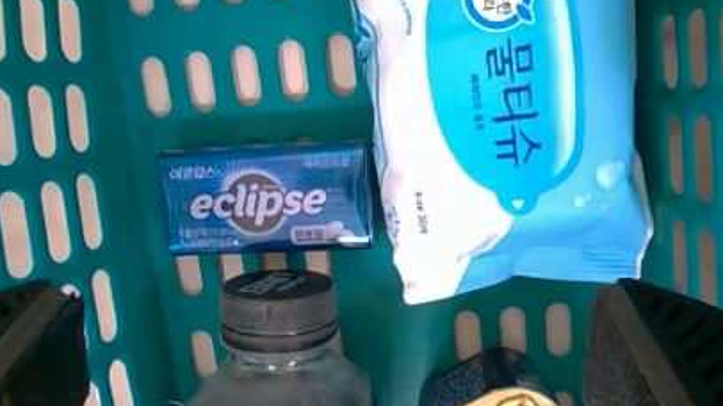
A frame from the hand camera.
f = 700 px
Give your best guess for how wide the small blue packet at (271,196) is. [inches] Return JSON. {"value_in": 1.5}
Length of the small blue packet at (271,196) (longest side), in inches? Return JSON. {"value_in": 2.9}
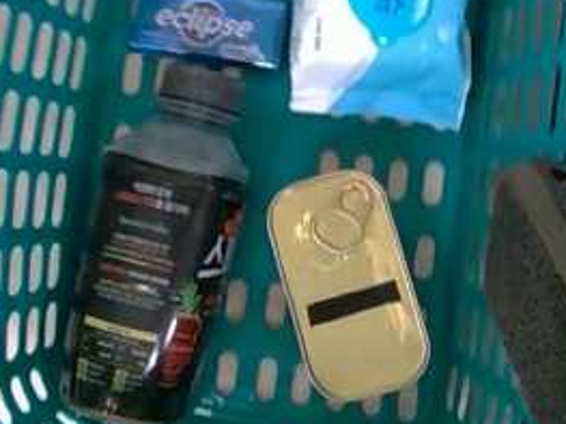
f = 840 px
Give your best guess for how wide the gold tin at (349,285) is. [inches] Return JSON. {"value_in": 2.2}
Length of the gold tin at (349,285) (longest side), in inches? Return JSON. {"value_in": 4.0}
